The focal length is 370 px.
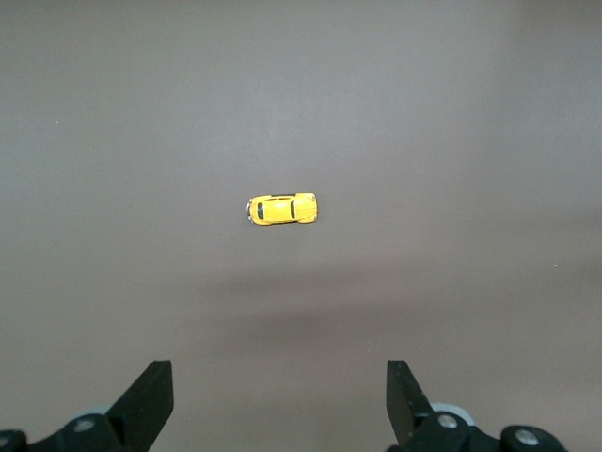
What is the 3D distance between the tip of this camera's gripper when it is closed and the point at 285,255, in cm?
43.9

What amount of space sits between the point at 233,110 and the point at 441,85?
0.328 m

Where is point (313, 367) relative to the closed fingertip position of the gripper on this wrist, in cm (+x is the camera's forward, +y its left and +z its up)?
(46.6, -2.7, -17.6)

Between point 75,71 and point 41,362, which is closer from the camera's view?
point 75,71

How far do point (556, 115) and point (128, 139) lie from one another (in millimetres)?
681

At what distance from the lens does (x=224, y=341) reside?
2.033 feet

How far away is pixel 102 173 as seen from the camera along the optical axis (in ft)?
1.890

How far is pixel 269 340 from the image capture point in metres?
0.621

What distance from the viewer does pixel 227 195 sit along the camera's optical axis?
586 millimetres

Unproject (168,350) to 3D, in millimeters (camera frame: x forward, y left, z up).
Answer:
(620, 231, -206)

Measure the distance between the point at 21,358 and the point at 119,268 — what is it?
0.774ft

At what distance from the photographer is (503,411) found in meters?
0.648

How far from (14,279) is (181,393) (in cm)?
33.4

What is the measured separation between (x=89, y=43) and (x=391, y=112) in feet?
1.555

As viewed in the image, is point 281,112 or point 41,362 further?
point 41,362

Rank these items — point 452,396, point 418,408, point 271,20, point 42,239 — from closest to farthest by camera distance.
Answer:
point 418,408 → point 271,20 → point 42,239 → point 452,396

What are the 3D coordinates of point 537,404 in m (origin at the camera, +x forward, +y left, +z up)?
(0.648, -0.419, -0.312)

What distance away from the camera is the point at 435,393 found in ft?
2.105

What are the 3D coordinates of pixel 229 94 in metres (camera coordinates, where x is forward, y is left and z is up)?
(0.563, 0.115, 0.210)

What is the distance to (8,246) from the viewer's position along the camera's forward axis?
588mm

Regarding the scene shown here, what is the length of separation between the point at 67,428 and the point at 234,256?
0.501 meters

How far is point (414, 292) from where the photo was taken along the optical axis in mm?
615

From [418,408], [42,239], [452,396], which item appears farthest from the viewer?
[452,396]

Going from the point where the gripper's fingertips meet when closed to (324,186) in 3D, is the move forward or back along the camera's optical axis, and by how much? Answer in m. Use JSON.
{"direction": "forward", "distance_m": 0.423}

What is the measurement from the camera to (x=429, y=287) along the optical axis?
2.016ft

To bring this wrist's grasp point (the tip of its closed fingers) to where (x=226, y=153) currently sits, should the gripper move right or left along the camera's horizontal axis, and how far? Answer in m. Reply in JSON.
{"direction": "left", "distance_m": 0.113}

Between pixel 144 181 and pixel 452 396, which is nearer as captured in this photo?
pixel 144 181
